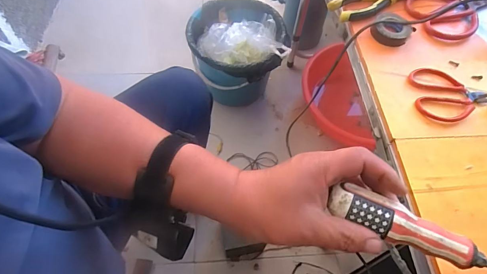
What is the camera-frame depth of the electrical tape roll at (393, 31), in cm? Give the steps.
Edges: (378, 16), (409, 37)
Real span across the view ≈ 5.7 cm
Apparent span = √((409 - 378)² + (37 - 16)²) = 37 px
Focal length ≈ 310 px
Depth = focal length × real span / apparent span = 310 × 5.7 / 37 = 47.8 cm
